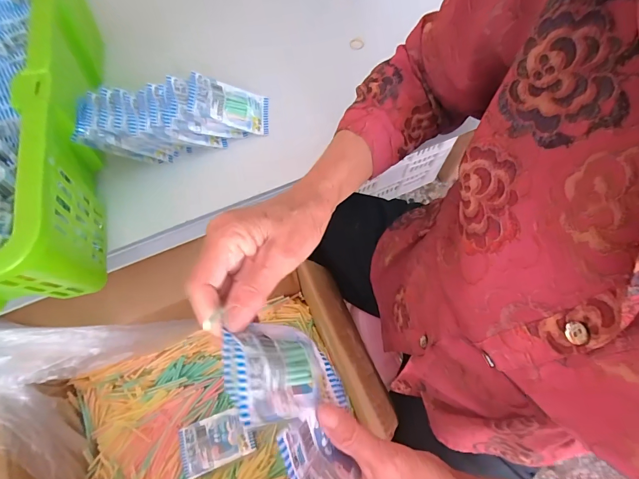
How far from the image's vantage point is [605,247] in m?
0.202

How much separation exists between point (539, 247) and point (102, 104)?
18.41 inches

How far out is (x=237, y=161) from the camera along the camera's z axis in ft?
1.683

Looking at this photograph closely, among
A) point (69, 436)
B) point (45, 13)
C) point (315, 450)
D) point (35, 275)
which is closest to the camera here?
point (315, 450)

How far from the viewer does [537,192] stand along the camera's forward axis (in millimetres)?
228

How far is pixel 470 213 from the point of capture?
0.272 metres

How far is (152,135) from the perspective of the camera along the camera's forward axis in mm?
422

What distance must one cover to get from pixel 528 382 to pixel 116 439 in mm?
583

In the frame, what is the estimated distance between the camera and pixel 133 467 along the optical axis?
529 mm

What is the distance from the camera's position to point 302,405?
235 millimetres

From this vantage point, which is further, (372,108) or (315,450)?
(372,108)

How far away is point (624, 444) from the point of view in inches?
8.23

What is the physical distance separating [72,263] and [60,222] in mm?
43

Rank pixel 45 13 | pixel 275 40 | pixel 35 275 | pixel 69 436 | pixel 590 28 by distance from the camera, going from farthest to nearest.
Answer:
pixel 275 40 → pixel 69 436 → pixel 45 13 → pixel 35 275 → pixel 590 28

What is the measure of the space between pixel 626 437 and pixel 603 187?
14.7cm

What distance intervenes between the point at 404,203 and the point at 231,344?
1.554ft

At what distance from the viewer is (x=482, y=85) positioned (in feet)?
0.888

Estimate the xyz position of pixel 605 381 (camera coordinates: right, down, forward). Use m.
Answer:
(0.173, 0.086, 0.215)

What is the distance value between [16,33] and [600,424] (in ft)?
2.239

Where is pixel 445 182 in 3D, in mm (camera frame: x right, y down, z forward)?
(451, -204, 1276)

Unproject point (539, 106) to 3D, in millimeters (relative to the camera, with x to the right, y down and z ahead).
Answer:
(130, -78, 211)

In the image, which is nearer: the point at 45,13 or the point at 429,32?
the point at 429,32

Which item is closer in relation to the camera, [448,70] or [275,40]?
[448,70]
